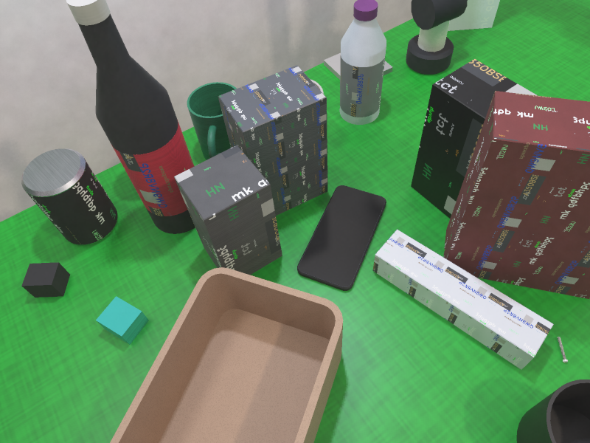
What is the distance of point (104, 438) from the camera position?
0.474m

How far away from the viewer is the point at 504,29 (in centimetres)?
82.2

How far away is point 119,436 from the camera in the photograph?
0.392 m

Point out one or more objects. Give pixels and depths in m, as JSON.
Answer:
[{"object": "box", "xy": [232, 211], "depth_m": 0.466}, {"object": "bottle", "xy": [136, 119], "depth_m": 0.460}, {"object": "block", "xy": [122, 320], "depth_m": 0.521}]

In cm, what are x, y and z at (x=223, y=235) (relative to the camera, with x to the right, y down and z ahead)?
(-7.4, 1.5, 48.5)

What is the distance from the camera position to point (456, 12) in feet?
2.267

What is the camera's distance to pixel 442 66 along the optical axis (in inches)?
29.55

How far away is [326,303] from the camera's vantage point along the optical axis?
449 mm

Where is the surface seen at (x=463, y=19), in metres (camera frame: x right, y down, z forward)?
(0.292, -0.349, 0.811)

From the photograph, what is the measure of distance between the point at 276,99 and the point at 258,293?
20.9 cm

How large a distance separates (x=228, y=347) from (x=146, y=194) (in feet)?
0.659

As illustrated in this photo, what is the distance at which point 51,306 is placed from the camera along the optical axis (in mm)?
566

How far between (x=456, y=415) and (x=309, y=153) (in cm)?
32.3

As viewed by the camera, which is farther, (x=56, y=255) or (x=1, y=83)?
(x=1, y=83)

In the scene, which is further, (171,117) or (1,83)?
(1,83)

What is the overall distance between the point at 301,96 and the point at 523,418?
0.394 metres

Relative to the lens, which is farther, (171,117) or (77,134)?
(77,134)

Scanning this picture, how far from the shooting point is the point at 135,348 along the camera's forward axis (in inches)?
20.76
